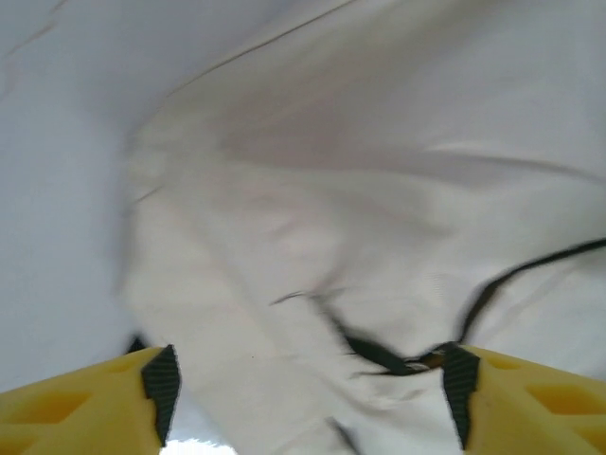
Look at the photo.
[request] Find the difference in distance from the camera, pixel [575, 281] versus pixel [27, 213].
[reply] 48 mm.
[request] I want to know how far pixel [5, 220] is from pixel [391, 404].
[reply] 239 mm.
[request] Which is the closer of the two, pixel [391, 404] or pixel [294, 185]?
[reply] Pixel [294, 185].
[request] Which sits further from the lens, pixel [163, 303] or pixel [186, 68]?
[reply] Pixel [186, 68].
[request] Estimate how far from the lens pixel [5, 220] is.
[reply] 196 mm.
